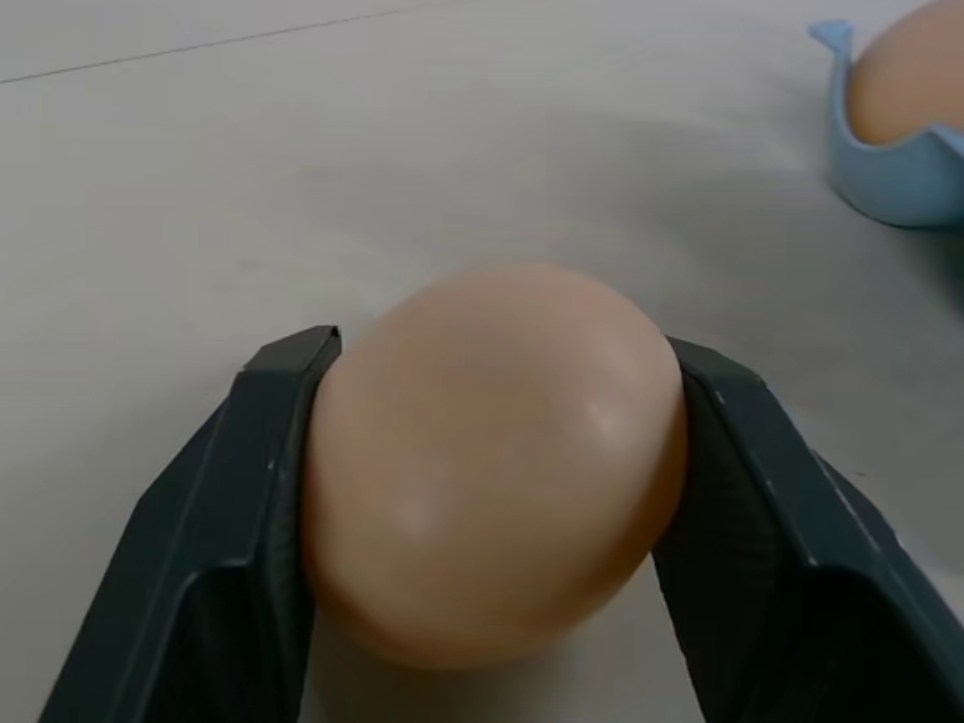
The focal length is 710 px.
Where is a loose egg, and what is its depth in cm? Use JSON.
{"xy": [494, 459], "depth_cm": 6.6}
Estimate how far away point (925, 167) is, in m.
0.13
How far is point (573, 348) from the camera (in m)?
0.07
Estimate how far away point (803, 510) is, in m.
0.06
